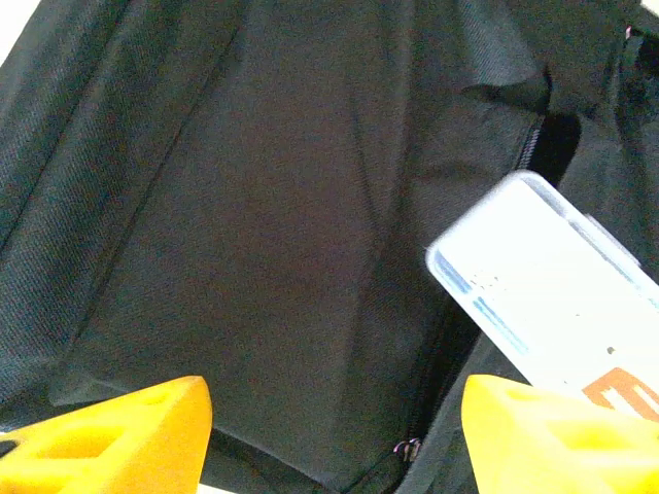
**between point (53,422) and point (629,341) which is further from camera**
point (629,341)

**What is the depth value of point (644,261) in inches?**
about 7.9 inches

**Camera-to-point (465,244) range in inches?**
about 4.9 inches

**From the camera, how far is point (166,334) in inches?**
about 5.9 inches

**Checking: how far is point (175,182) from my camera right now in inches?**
about 6.1 inches

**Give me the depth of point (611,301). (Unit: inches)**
about 4.4 inches

